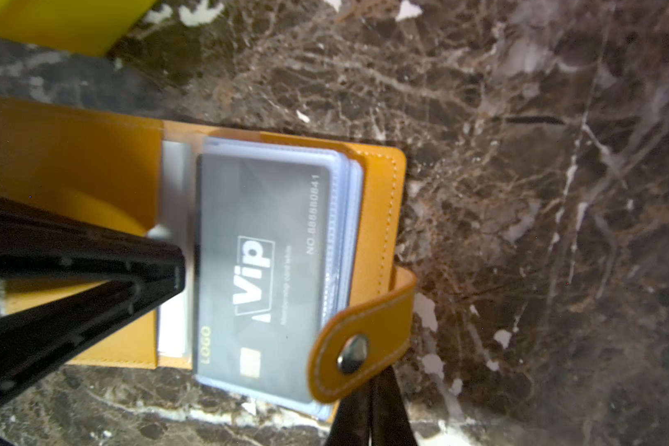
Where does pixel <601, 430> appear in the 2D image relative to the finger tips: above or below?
below
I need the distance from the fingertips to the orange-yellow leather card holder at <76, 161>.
13.5 cm
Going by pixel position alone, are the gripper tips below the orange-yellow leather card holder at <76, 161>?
yes
